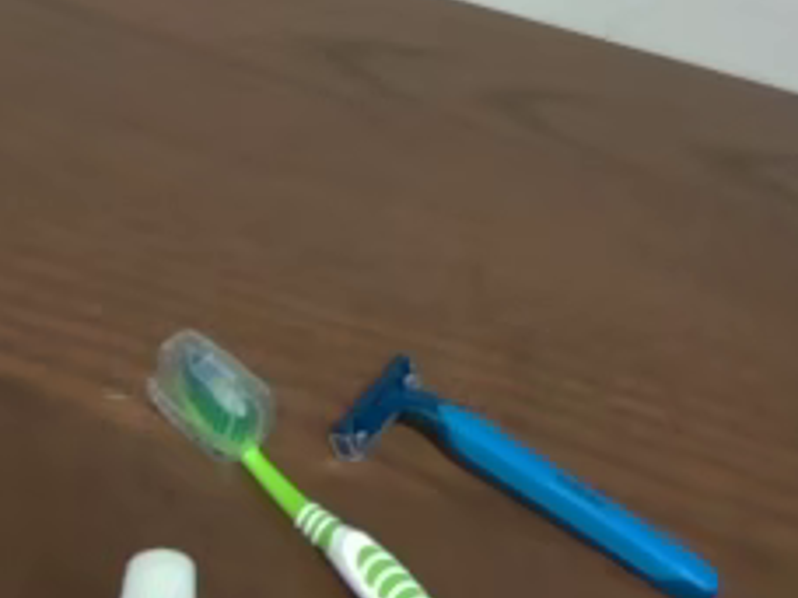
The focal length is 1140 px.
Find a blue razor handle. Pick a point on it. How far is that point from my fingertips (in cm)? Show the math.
Where the fingertips would meet: at (436, 574), depth: about 9.5 cm
Blue razor handle: at (596, 519), depth: about 31.8 cm
Forward = object depth - fingertip depth = 31.8 - 9.5 = 22.3 cm
Right of the fingertips: about 4.3 cm
Down from the fingertips: about 6.4 cm
Total distance = sqrt(forward^2 + right^2 + down^2) = sqrt(22.3^2 + 4.3^2 + 6.4^2) = 23.6 cm
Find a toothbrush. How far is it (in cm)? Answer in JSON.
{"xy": [208, 393], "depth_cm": 31.5}
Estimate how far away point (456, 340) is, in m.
0.385
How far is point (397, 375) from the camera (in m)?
0.345
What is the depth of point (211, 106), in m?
0.467
